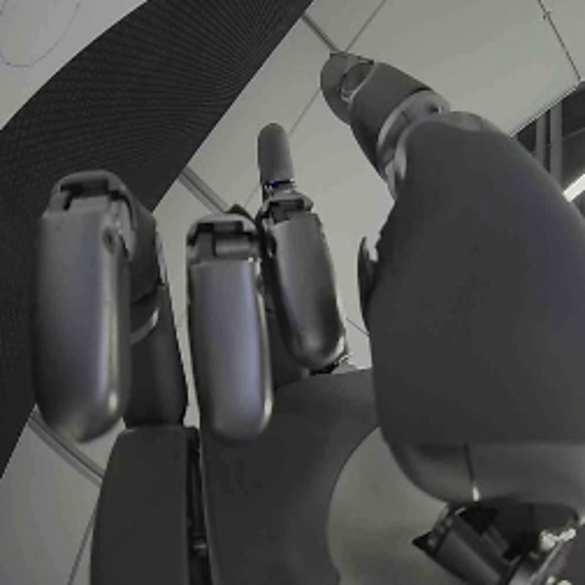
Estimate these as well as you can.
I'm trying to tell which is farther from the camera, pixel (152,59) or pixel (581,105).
Pixel (581,105)
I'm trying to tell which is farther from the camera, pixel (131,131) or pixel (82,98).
Pixel (131,131)
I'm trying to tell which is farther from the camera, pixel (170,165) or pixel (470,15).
Pixel (470,15)
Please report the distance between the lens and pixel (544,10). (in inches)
30.5 inches
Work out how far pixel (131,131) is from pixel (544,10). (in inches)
59.8 inches
